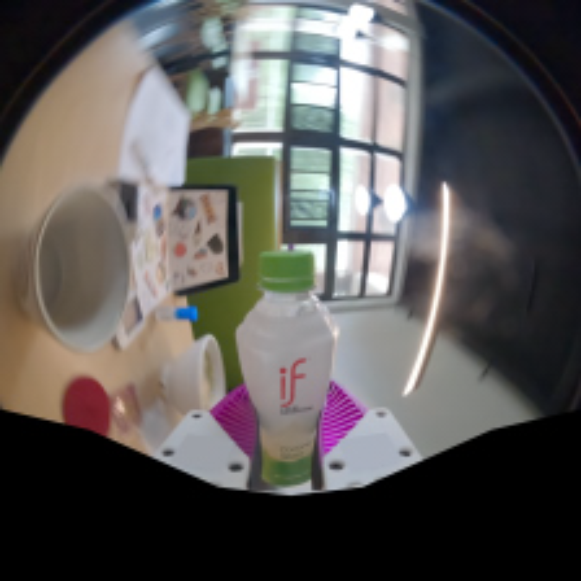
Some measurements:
depth excess of the point at 400,252 over the point at 130,226: 2.92 meters
depth excess of the point at 452,356 over the point at 442,390: 0.42 meters
depth excess of the point at 374,317 over the point at 258,149: 0.47 meters
the point at 374,133 depth: 2.47 meters
point-to-point distance the point at 442,390–the point at 374,133: 3.22 meters
estimated 3D distance, the point at 452,356 to the point at 130,226: 2.64 meters
the point at 258,149–the point at 400,252 distance: 2.55 meters
